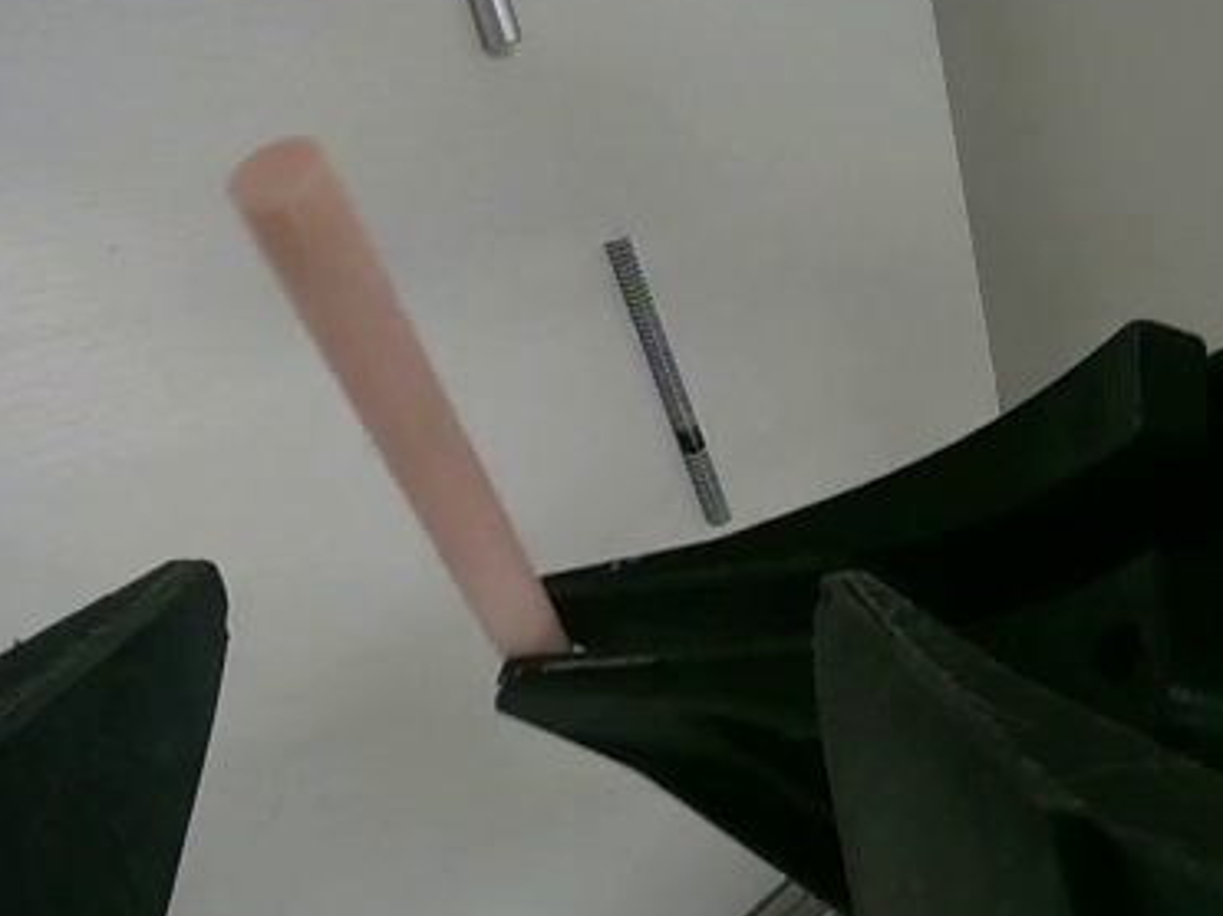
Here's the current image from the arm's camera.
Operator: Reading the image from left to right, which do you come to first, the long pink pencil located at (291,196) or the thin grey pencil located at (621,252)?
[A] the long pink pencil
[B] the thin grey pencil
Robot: A
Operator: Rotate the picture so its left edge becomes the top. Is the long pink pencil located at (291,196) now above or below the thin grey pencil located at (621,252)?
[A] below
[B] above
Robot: B
